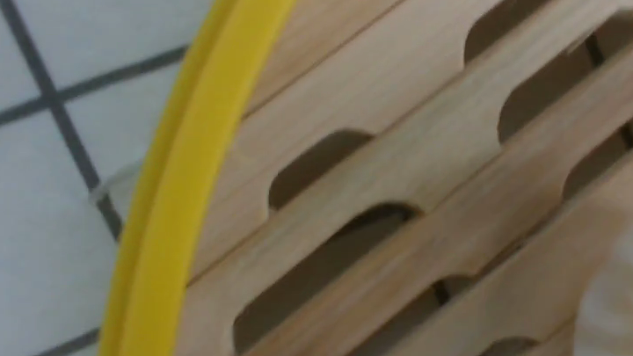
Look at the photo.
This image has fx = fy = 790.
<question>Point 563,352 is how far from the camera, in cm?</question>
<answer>12.3</answer>
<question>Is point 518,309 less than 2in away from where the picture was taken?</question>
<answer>No.</answer>
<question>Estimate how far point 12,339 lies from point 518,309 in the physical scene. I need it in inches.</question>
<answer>3.4</answer>
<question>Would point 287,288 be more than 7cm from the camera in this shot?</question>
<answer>Yes.</answer>
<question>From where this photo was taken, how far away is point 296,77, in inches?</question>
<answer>4.7</answer>
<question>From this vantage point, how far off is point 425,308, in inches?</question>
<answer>4.9</answer>
